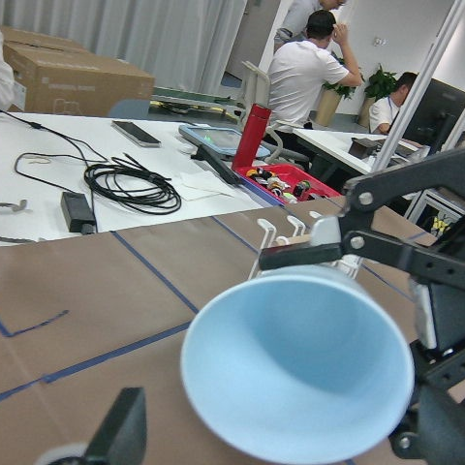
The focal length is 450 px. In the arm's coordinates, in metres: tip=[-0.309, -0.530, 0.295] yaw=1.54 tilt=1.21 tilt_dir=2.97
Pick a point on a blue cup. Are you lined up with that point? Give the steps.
Blue cup: pixel (298, 365)
Going straight down, the gripper lands at: (250, 461)
Gap right in the image ≈ 0.022 m
Gap up in the image ≈ 0.049 m
Image right, in the arm's axes = (cos(yaw), sin(yaw)) = (cos(1.54), sin(1.54)) = (0.031, 1.000)
Image up, in the arm's axes = (-sin(yaw), cos(yaw)) = (-1.000, 0.031)
Move = gap right × image right + gap up × image up = 0.022 × (0.031, 1.000) + 0.049 × (-1.000, 0.031) = (-0.048, 0.024) m
New position = tip + move = (-0.309, -0.530) + (-0.048, 0.024) = (-0.357, -0.506) m
Distance to move = √((-0.048)² + 0.024²) = 0.054 m
Lined up (within 0.02 m)? 0.054 ≥ 0.02, so no
